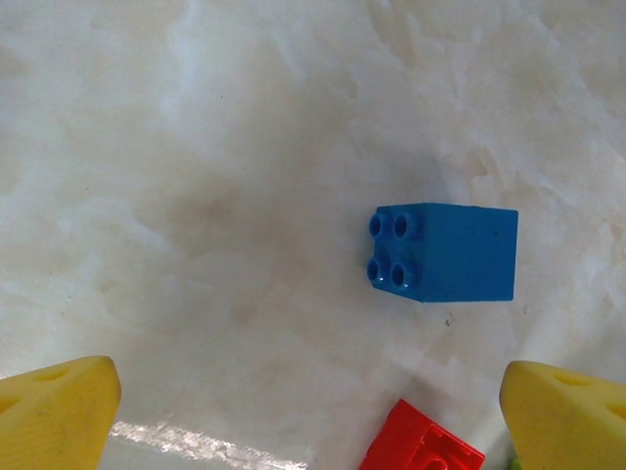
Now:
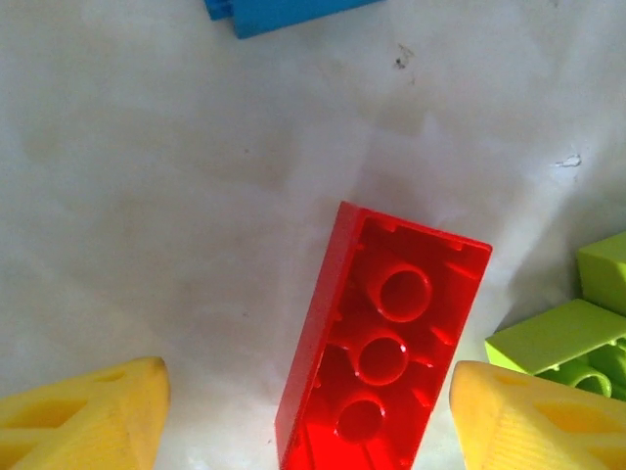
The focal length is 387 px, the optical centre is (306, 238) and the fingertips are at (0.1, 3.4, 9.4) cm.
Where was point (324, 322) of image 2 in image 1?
out of view
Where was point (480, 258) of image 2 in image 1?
[477, 461]
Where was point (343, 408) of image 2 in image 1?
out of view
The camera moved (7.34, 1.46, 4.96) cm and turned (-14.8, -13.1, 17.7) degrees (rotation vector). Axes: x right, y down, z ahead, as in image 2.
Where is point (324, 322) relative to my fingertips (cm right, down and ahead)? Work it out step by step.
Match in image 1: out of view, so can't triangulate
Depth: about 8.5 cm
Right of the camera = (x - centre x) * depth / focal length = (324 - 306) * 8.5 / 387 = 0.4 cm
Down from the camera = (y - centre y) * depth / focal length = (322 - 238) * 8.5 / 387 = 1.8 cm
From the fingertips = (right, down, depth) - fingertips = (0.4, 1.8, 8.5) - (0.1, 3.4, 9.4) = (0.3, -1.6, -0.9) cm
Between the fingers? maybe
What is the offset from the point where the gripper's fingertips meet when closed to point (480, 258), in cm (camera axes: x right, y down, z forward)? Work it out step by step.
Match in image 1: (477, 461)
Lens distortion: small
Corrected for the turn = (477, 461) rotated by (14.8, 13.1, -17.7) degrees = (623, 290)
Shift in x = 623 - 480 = 143 px
Pixels from centre = 623 - 306 = 317 px
Depth = (focal length * move right - pixels from centre * move ahead) / shift = (387 * 7.34 - 317 * 4.96) / 143 = (2840.58 - 1572.32) / 143 = 1268.26 / 143 = 8.9 cm
Right of the camera = (x - centre x) * depth / focal length = (480 - 306) * 8.9 / 387 = 4.0 cm
Down from the camera = (y - centre y) * depth / focal length = (258 - 238) * 8.9 / 387 = 0.5 cm
From the fingertips = (right, down, depth) - fingertips = (4.0, 0.5, 8.9) - (0.1, 3.4, 9.4) = (3.9, -2.9, -0.5) cm
Between the fingers? no
